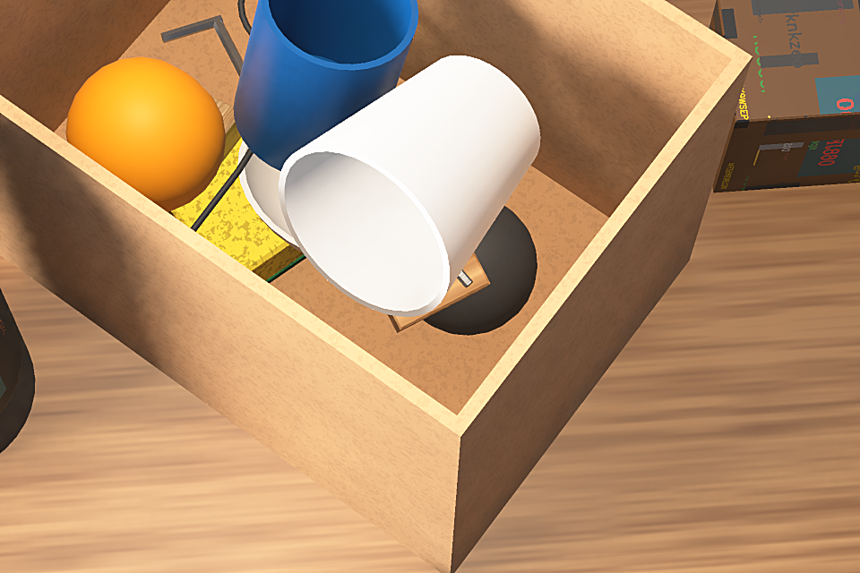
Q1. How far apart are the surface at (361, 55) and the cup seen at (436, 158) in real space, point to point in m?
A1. Around 0.15 metres

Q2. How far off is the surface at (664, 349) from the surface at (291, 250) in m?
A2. Around 0.19 metres

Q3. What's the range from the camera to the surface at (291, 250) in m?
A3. Around 1.10 metres

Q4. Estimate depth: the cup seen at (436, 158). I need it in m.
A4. Around 0.91 metres

